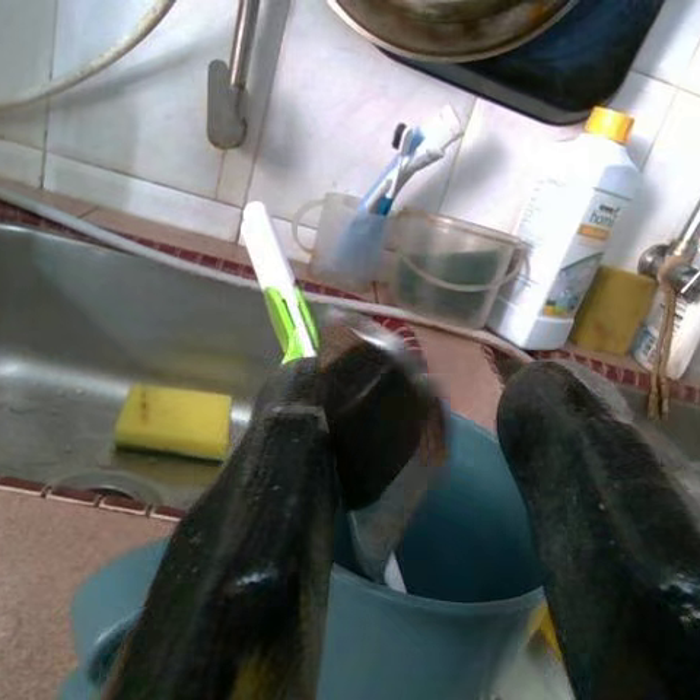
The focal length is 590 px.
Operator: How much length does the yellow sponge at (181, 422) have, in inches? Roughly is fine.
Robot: around 4 inches
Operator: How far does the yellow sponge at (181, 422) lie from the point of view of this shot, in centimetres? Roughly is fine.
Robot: around 52 centimetres
